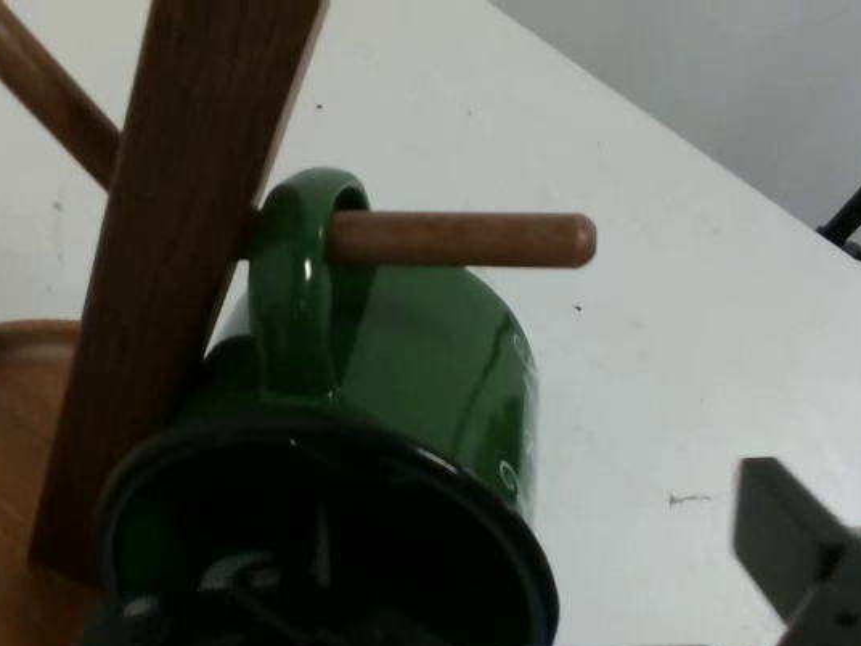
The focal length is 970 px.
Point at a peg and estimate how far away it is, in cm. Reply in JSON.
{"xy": [463, 240], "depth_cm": 16.1}
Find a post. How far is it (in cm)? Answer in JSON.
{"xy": [180, 273], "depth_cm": 17.0}
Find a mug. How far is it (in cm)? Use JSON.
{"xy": [416, 362], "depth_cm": 18.2}
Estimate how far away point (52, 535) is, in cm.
23.9
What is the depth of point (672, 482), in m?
0.39
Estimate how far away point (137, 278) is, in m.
0.17
